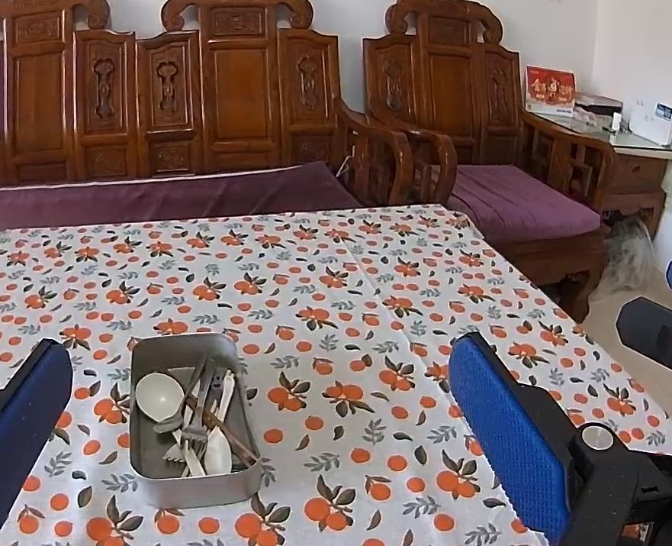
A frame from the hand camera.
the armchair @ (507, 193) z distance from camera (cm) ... 146.9
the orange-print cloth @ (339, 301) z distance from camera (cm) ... 73.3
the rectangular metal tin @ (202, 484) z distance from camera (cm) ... 38.3
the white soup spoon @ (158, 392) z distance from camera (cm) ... 49.5
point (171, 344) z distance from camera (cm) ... 54.2
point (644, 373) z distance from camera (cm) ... 133.3
